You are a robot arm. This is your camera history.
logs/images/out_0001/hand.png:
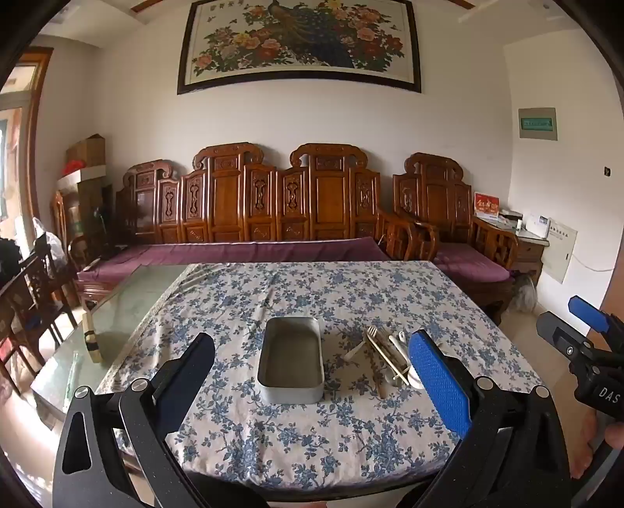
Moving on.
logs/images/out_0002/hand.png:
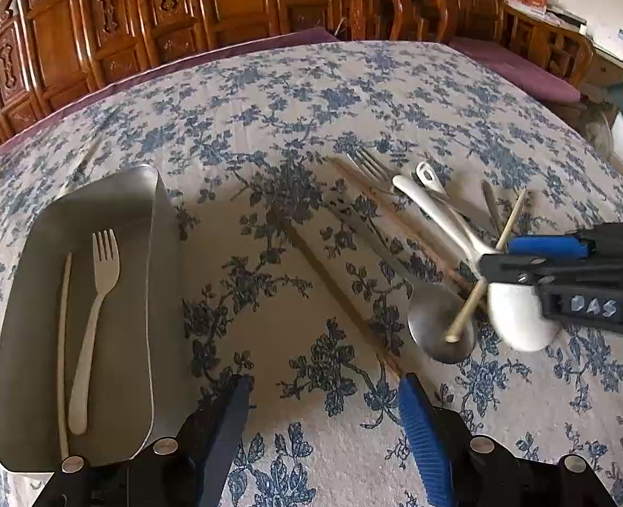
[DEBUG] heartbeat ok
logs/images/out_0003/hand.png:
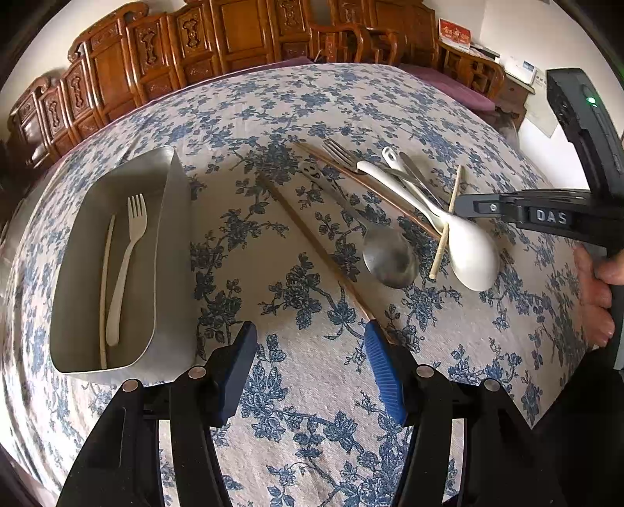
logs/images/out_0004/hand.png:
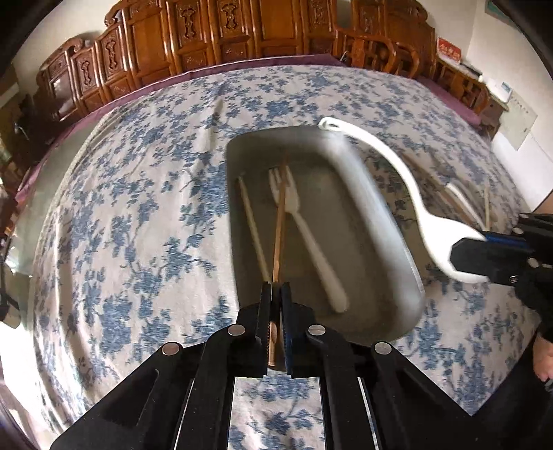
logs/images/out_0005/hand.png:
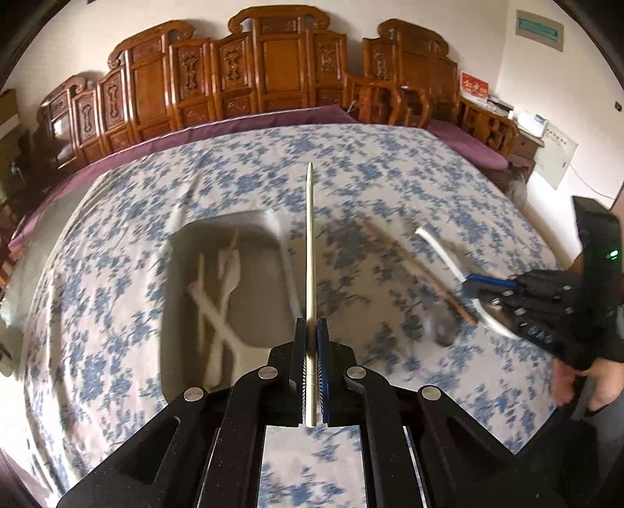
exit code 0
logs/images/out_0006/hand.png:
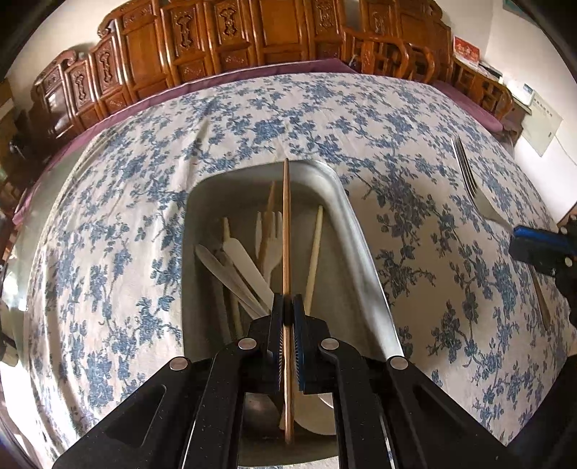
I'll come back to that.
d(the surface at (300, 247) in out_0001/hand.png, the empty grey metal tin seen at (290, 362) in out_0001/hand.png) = 100 centimetres
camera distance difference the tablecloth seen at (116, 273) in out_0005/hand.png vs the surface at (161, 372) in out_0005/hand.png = 12 centimetres
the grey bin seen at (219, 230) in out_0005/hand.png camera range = 27 centimetres
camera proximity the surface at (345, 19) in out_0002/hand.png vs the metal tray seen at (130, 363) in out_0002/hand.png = the metal tray seen at (130, 363) in out_0002/hand.png
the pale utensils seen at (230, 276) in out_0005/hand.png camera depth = 26 centimetres
